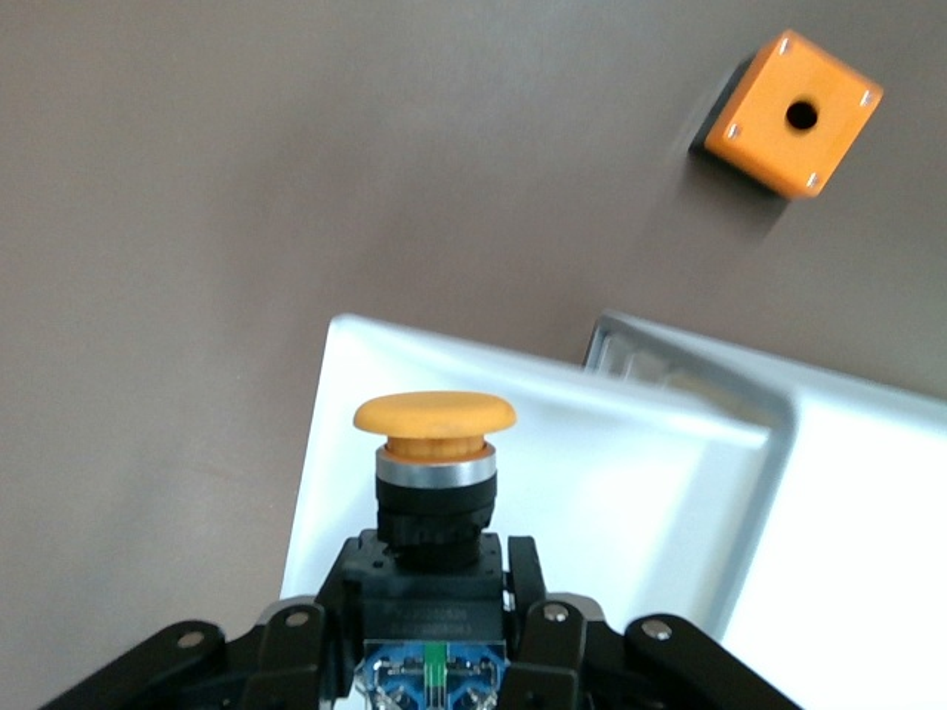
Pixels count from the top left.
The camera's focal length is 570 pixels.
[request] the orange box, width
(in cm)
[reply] 8 centimetres
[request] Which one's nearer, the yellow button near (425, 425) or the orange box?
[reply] The yellow button
